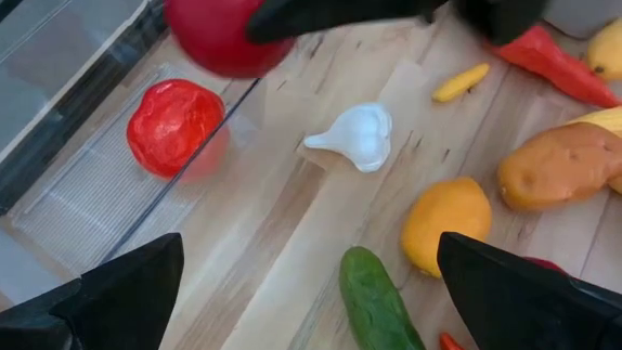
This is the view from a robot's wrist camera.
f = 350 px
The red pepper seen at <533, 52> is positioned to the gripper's right.
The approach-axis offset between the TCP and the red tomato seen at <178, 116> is 0.170 metres.
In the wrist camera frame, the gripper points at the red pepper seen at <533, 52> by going up.
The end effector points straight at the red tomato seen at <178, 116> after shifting 0.086 metres to the left and 0.017 metres up.
